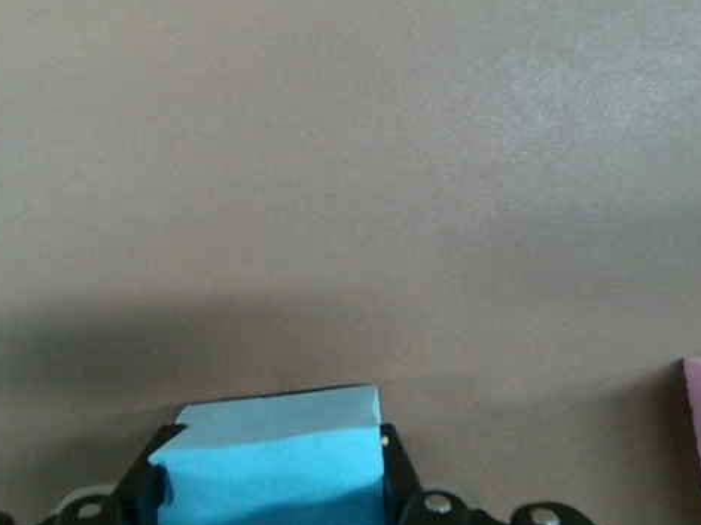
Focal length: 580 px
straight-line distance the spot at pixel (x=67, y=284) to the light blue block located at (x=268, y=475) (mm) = 113
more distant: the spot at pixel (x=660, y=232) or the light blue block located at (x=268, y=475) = spot at pixel (x=660, y=232)
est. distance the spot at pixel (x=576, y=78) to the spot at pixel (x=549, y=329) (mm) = 83
